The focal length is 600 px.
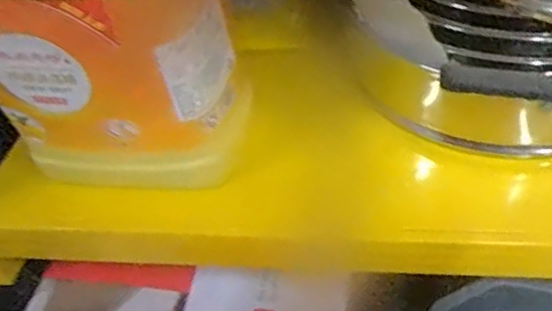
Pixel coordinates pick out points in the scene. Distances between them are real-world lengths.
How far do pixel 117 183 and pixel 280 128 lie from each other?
5.96 inches

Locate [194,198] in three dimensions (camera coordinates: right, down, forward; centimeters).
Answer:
(-7.2, 4.0, 56.9)

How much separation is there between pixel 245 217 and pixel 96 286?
0.169 metres

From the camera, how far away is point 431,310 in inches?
19.30

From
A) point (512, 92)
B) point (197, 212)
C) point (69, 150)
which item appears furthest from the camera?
point (197, 212)

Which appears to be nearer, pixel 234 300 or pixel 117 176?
pixel 117 176

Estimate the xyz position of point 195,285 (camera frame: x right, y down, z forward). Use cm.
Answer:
(-7.7, 13.0, 62.0)

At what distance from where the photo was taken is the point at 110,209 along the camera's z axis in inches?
22.85

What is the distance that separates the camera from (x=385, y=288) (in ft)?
1.805

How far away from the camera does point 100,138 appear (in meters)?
0.499

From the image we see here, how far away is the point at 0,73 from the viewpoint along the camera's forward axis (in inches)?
18.43

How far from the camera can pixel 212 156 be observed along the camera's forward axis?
54.5cm

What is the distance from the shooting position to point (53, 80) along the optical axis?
1.519ft

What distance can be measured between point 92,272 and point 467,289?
365mm

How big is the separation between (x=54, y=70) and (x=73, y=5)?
0.067 m

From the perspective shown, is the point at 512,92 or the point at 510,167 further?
the point at 510,167

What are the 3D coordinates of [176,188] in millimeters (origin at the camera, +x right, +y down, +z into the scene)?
(-87, 30, 559)

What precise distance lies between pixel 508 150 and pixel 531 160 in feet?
0.076

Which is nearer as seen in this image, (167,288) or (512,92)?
(512,92)

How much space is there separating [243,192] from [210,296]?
0.394 feet

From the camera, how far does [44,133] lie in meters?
0.503

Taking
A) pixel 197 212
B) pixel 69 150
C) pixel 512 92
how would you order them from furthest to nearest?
pixel 197 212 → pixel 69 150 → pixel 512 92

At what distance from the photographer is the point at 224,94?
1.604 feet
